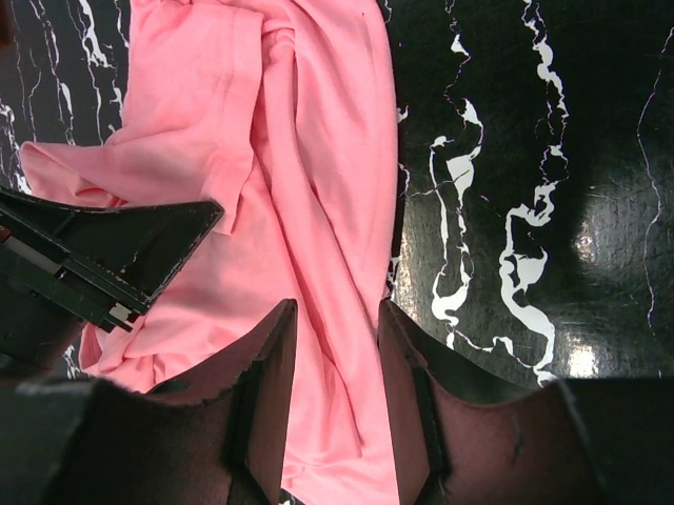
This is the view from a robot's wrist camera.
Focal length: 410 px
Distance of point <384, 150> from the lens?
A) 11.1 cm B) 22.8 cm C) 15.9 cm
B) 22.8 cm

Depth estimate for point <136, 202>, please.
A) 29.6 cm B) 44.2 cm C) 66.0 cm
A) 29.6 cm

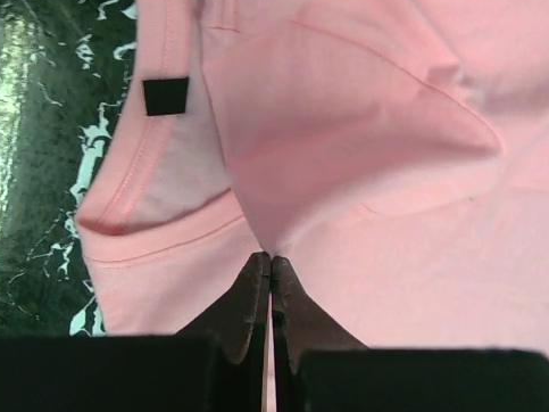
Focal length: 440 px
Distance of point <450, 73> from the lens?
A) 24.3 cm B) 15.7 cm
A) 24.3 cm

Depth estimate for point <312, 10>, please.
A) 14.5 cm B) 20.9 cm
B) 20.9 cm

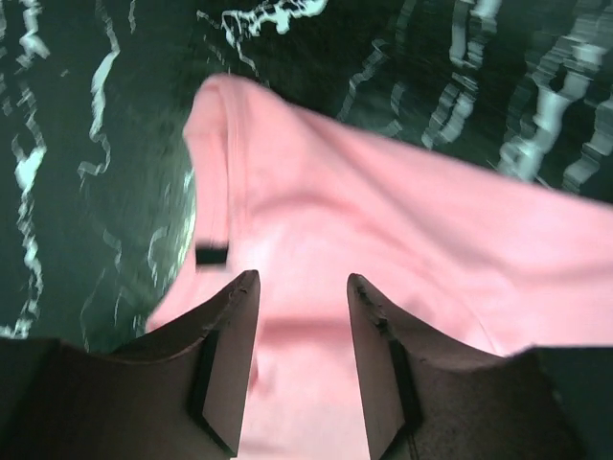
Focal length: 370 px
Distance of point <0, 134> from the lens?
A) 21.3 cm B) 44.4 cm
A) 21.3 cm

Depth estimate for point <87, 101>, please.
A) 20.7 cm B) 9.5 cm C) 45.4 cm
A) 20.7 cm

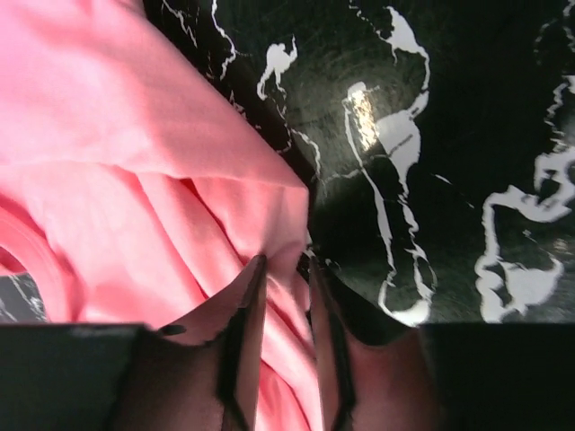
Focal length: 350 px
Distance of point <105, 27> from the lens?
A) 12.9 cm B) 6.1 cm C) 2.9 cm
A) 12.9 cm

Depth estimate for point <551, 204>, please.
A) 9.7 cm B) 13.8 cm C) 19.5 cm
A) 9.7 cm

